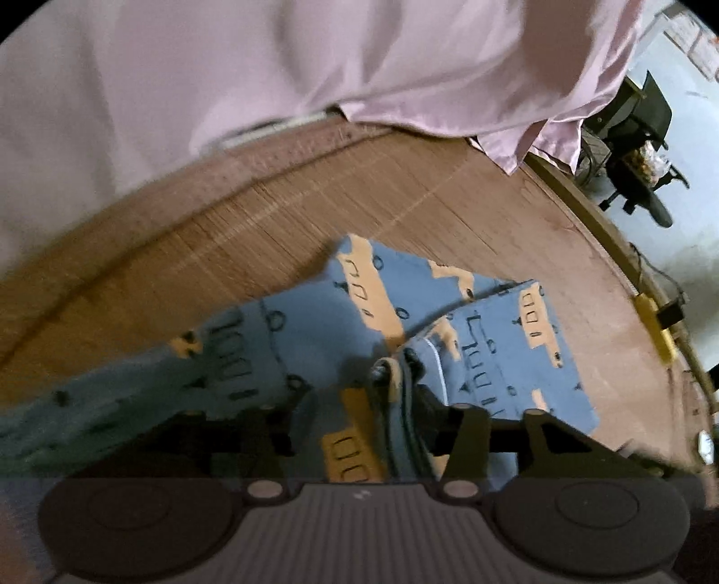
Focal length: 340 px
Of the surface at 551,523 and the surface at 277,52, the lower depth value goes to the surface at 551,523.
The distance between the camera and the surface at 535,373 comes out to 0.255 m.
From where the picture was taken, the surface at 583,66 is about 0.255 m away.
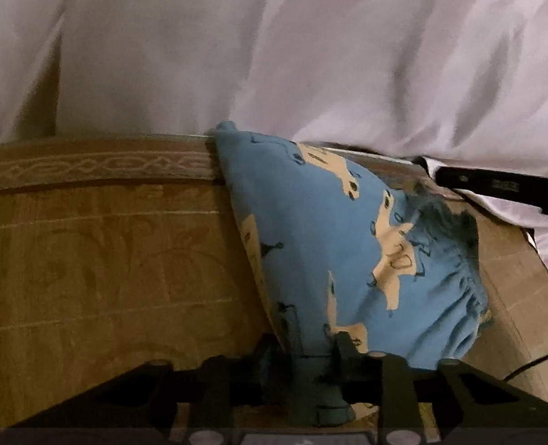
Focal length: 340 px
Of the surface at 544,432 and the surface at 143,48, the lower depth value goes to the surface at 544,432.
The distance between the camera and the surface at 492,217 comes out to 0.440 m.
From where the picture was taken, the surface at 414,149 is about 0.378 m away.
